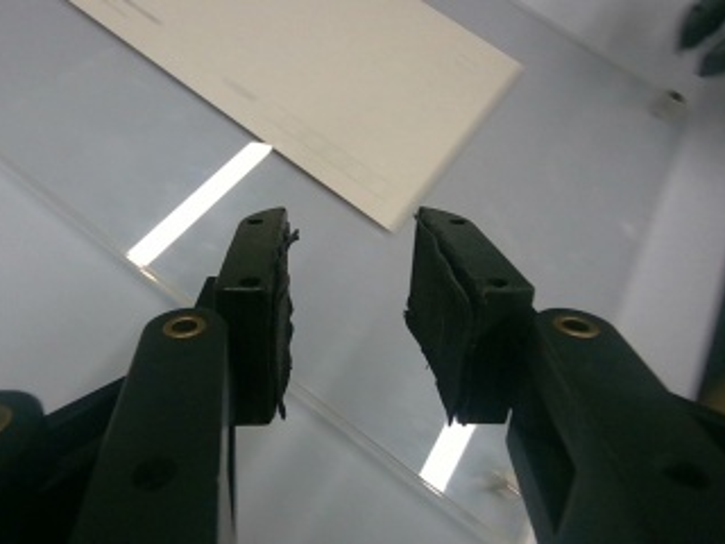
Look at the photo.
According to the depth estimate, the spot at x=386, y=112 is 8.5 inches from the camera.
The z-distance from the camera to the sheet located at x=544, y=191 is 8.8 inches.
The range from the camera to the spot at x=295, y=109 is 7.9 inches.
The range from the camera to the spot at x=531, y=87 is 10.1 inches.
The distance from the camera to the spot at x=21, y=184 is 5.9 inches.
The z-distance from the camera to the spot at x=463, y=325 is 3.3 inches.
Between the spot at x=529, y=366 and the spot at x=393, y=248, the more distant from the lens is the spot at x=393, y=248.
